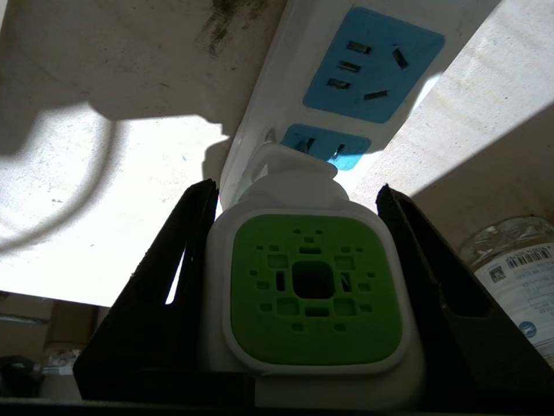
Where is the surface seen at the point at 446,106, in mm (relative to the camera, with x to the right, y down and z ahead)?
(76, -45, 167)

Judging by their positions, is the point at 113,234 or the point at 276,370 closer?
the point at 276,370

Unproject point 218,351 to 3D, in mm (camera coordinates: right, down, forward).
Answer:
(-12, 29, 74)

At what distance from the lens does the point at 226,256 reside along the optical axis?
84 mm

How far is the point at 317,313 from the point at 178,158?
121mm

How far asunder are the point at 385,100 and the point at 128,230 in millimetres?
158

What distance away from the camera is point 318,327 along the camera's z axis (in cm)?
7.5

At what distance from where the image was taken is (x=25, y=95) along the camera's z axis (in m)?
0.142

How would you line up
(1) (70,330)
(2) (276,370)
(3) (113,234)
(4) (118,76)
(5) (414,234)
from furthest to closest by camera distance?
(1) (70,330), (3) (113,234), (4) (118,76), (5) (414,234), (2) (276,370)

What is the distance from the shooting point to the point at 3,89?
5.59 inches

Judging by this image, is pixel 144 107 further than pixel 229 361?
Yes

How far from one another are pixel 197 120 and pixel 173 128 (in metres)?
0.011

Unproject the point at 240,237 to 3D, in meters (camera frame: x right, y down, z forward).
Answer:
(-0.009, 0.007, 0.087)

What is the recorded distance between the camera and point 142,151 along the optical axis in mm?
169

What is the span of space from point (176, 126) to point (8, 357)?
7.122 feet

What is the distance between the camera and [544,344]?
0.593 feet

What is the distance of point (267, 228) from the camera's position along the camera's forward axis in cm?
8.9

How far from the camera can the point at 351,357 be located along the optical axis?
72 mm

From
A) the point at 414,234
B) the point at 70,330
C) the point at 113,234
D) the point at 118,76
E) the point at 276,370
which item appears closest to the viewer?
the point at 276,370

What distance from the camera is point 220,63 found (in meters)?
0.141

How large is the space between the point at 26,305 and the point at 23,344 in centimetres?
31.3

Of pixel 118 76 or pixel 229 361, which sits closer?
pixel 229 361

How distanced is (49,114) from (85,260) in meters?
0.114
